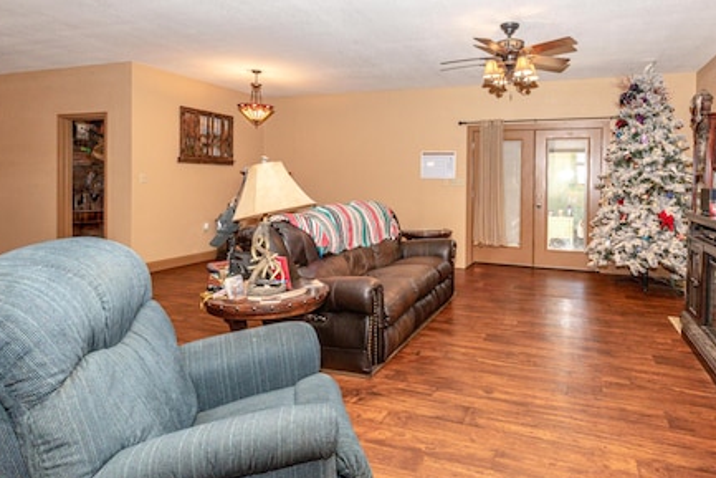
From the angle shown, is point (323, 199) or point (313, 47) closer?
point (313, 47)

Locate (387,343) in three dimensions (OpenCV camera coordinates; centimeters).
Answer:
(21, 69, 339)

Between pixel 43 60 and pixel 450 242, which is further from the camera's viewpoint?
pixel 43 60

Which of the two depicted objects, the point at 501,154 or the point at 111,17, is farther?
the point at 501,154

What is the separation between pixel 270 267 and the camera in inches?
112

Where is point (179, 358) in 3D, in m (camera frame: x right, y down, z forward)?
(-0.62, 0.42, 1.85)

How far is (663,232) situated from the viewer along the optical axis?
17.4 ft

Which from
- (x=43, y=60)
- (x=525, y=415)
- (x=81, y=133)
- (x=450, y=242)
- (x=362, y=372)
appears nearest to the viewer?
(x=525, y=415)

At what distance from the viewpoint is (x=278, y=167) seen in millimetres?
2623

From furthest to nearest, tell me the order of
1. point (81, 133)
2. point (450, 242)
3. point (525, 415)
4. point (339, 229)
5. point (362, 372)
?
point (81, 133) → point (450, 242) → point (339, 229) → point (362, 372) → point (525, 415)

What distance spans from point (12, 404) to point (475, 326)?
3.61 m

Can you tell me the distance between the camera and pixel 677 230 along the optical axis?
207 inches

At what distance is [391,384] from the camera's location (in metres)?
3.11

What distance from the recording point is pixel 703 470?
2.08 m

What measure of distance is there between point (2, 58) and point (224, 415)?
6.44 metres

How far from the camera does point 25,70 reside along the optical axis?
690 centimetres

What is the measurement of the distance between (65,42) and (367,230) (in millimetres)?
3764

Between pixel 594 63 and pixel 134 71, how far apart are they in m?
5.44

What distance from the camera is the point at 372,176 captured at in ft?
25.5

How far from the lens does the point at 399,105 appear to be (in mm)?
7491

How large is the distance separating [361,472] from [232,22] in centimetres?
421

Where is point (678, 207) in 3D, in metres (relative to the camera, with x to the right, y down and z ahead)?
(3.57, -0.35, 5.32)

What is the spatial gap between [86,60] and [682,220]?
280 inches
